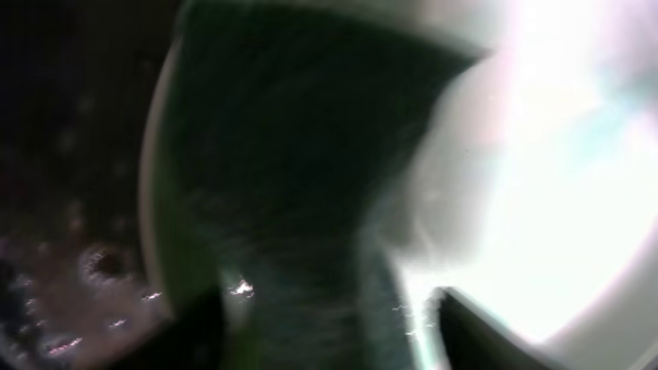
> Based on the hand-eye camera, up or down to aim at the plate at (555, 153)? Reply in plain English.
Move the hand up.
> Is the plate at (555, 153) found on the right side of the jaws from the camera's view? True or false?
True.
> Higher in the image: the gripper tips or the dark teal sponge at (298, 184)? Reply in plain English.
The dark teal sponge at (298, 184) is higher in the image.
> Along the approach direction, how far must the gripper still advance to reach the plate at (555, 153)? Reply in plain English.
It's 3.8 centimeters.
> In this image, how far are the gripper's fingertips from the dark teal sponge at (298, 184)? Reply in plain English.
Close to 3.5 centimeters.
